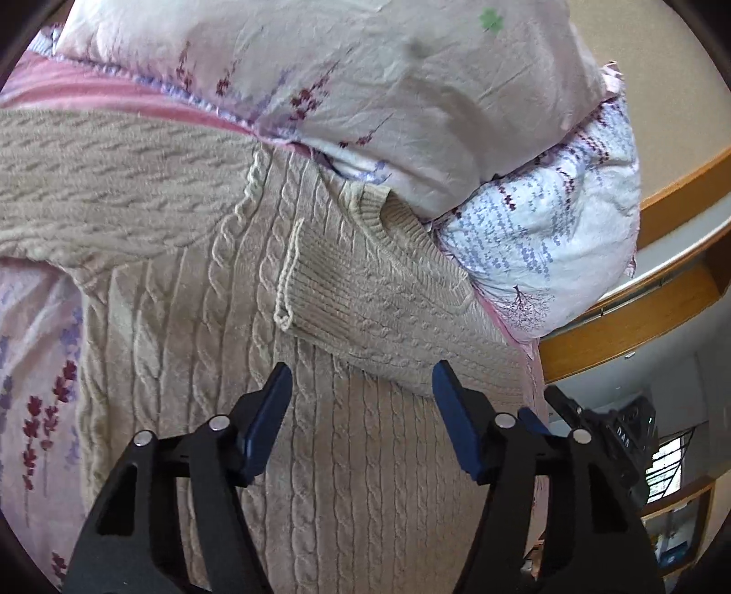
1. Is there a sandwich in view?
No
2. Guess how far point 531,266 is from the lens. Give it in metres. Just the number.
0.349
